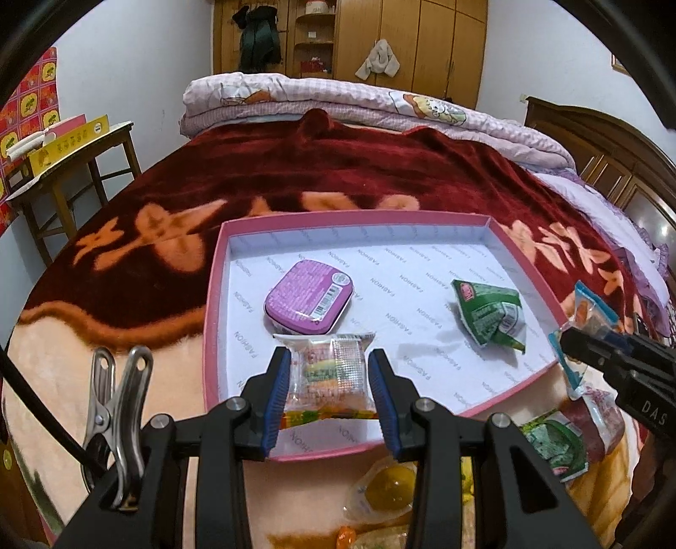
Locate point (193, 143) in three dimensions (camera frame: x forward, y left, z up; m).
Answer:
(0.571, 0.374, 0.407)

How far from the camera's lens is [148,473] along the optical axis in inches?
1.65

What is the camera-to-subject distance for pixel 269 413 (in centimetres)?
7.6

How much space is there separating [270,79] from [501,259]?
0.947 metres

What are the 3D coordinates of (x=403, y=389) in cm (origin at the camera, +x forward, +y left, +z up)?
(8.5, -2.7, -3.6)

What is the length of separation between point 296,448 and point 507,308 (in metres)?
0.163

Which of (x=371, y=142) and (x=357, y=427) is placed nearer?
(x=357, y=427)

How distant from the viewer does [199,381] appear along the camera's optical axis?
0.142 metres

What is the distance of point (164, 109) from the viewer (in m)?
1.470

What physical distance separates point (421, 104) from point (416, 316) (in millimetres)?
977

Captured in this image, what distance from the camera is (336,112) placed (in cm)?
76.1

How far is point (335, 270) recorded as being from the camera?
18.5 centimetres

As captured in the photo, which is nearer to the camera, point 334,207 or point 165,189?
point 334,207

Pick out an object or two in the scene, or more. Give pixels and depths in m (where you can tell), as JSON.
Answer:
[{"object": "shallow pink cardboard box", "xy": [213, 295], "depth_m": 0.150}, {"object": "clear cake packet", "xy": [327, 371]}]

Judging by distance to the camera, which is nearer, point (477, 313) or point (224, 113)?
point (477, 313)

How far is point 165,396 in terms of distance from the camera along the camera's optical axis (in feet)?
0.431

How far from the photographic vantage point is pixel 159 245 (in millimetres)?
206

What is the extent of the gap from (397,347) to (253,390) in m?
0.109
